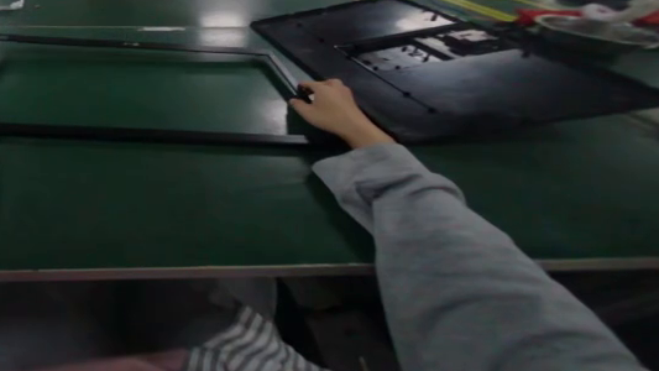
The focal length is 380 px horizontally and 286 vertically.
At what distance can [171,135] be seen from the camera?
1.450 ft

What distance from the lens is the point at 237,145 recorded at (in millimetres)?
466

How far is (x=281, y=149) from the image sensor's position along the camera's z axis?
487 millimetres

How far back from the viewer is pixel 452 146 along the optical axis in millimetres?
594

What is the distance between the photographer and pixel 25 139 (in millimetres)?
345

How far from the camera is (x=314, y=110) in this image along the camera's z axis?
0.525 meters

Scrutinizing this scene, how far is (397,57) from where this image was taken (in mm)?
752

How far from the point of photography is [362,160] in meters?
0.458

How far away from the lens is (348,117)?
1.696 feet
